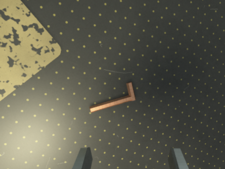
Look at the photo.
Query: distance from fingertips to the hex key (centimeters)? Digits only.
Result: 10.3
